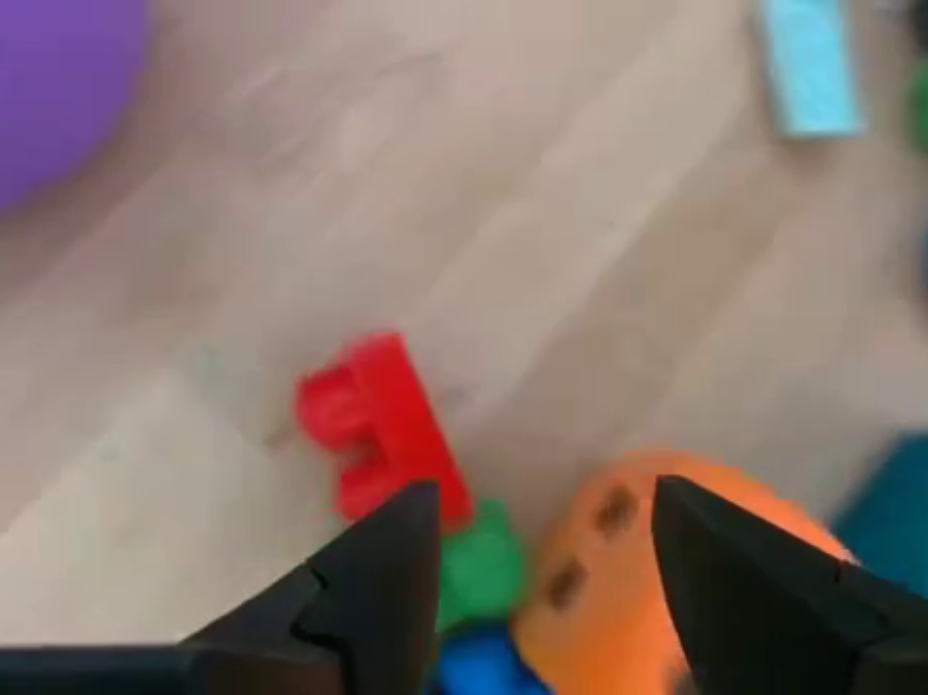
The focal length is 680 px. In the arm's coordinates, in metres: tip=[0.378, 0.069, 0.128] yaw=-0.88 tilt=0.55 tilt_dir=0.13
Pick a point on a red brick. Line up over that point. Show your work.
Red brick: pixel (381, 423)
Where the gripper would land: (396, 476)
Error right in the picture ~ -0.010 m
Error up in the picture ~ 0.016 m
Picture right, in the arm's axes = (cos(yaw), sin(yaw)) = (cos(-0.88), sin(-0.88)) = (0.637, -0.771)
Picture up, in the arm's axes = (-sin(yaw), cos(yaw)) = (0.771, 0.637)
Move = error right * picture right + error up * picture up = -0.010 * (0.637, -0.771) + 0.016 * (0.771, 0.637) = (0.006, 0.018) m
Goal = tip + move = (0.378, 0.069) + (0.006, 0.018) = (0.384, 0.087) m
Length of the move = sqrt(0.006**2 + 0.018**2) = 0.019 m
Lined up before moving (within 0.02 m)? 0.019 < 0.02, so yes
